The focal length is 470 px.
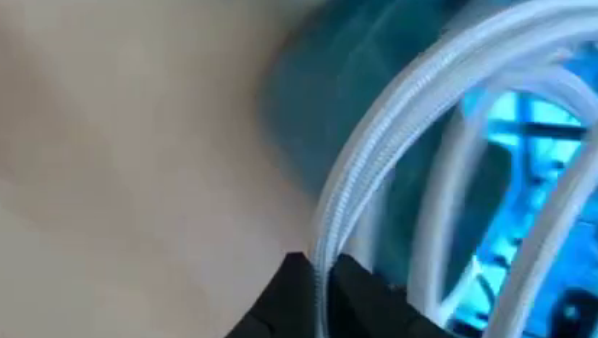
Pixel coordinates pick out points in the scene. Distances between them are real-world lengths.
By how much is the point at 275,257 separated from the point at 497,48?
23.5 cm

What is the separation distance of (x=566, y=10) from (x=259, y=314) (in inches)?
4.07

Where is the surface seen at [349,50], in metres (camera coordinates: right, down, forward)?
(0.024, -0.058, 0.235)

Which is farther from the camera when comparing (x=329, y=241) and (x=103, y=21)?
(x=103, y=21)

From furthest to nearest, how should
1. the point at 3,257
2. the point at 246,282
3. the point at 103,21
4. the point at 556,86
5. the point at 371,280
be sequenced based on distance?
the point at 246,282 > the point at 103,21 > the point at 3,257 > the point at 556,86 > the point at 371,280

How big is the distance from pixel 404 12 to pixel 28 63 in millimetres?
177

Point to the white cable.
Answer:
[442,212]

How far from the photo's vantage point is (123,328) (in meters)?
0.25

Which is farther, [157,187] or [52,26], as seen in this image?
[157,187]

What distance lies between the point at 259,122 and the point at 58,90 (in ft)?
0.37

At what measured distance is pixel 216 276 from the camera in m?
0.29

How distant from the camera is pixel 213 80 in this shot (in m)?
0.27

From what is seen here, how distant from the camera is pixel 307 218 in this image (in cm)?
33.9

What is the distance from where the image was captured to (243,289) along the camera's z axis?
1.000 ft

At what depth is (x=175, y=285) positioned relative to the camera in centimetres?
26.7

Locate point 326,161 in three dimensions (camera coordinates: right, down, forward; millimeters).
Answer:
(14, -4, 252)

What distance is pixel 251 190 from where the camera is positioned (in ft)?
0.98

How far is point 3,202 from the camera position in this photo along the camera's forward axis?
0.20 metres
